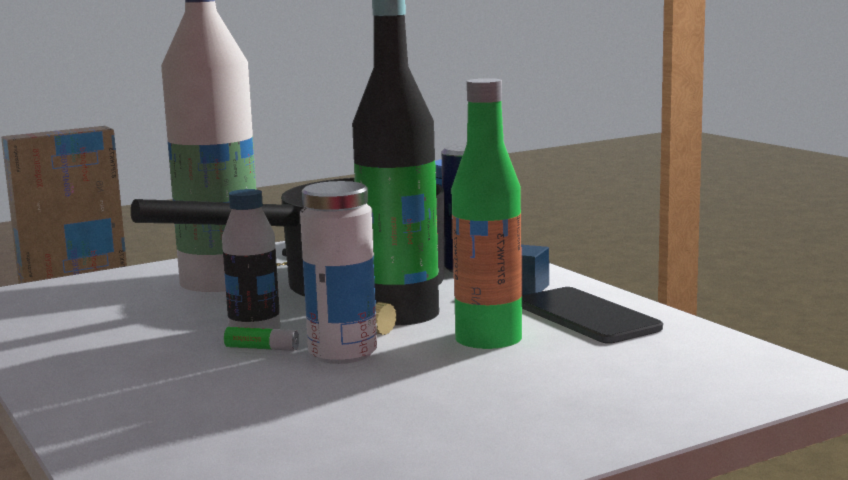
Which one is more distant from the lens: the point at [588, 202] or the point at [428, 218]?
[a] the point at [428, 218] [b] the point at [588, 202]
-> b
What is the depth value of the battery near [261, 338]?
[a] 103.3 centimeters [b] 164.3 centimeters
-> a
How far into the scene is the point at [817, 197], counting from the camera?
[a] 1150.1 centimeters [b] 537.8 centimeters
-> b
